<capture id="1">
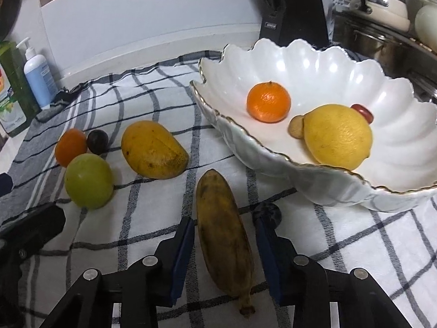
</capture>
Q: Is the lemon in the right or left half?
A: right
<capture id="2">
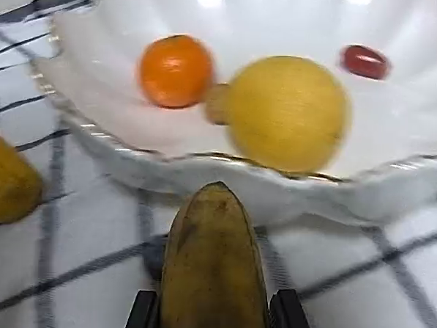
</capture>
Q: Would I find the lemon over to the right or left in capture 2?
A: right
